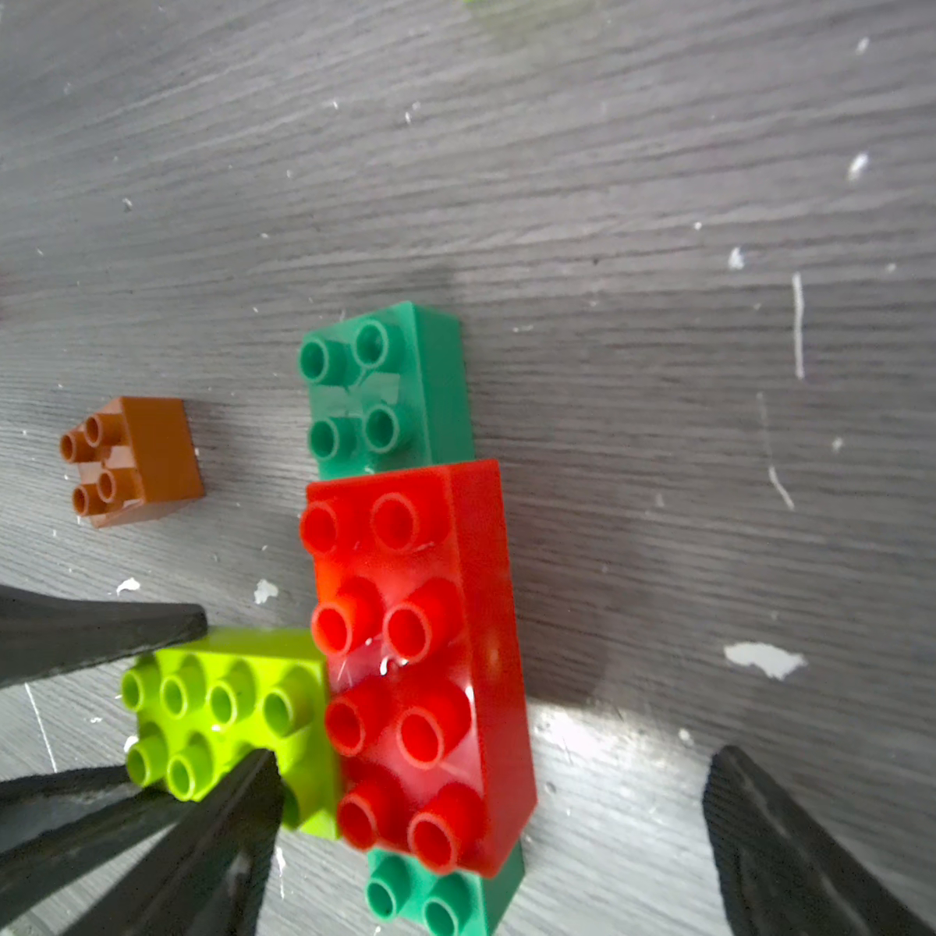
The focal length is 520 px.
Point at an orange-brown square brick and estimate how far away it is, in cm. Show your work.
Position in the image: (130, 462)
Edge pixels: (78, 471), (193, 443)
Size in pixels = sqrt((193 - 78)^2 + (471 - 443)^2) = 118 px
Physical size ≈ 3.8 cm
Depth = focal length * physical size / size in pixels = 520 * 3.8 / 118 = 16.7 cm
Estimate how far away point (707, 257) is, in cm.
9.8
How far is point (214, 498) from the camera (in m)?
0.172
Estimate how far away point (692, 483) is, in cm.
10.2
